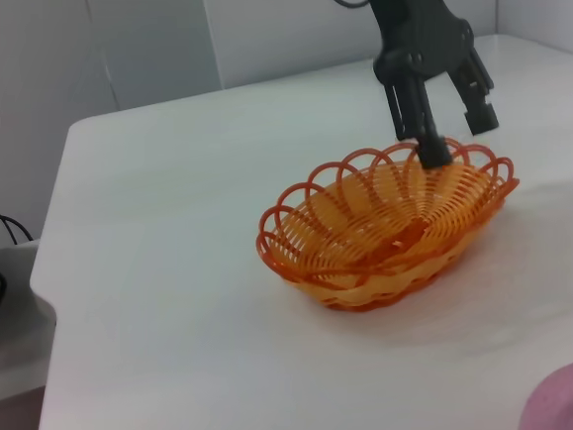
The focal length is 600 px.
Operator: Looking at this photo, is pixel x=313, y=350 or the basket near x=383, y=224 farther from where the picture was taken?
A: pixel x=313, y=350 B: the basket near x=383, y=224
Robot: B
Operator: How far from pixel x=313, y=350 is the basket near x=383, y=224?
A: 0.234 m B: 0.108 m
Robot: B
Operator: How far away does pixel x=131, y=210 sit from the point where this was shot?
A: 0.353 m B: 0.508 m
Robot: B
Operator: camera to pixel x=456, y=94 distance pls
A: 0.642 m B: 0.311 m
Robot: A
Operator: is pixel x=13, y=393 further away than 0.3 m from cam
A: No B: Yes
Robot: B
Operator: What depth does the camera see pixel x=199, y=321 at?
A: 0.356 m B: 0.754 m C: 1.597 m
Robot: A
Operator: Pick the nearer of pixel x=305, y=387 and pixel x=68, y=24.
A: pixel x=305, y=387 B: pixel x=68, y=24
Robot: A
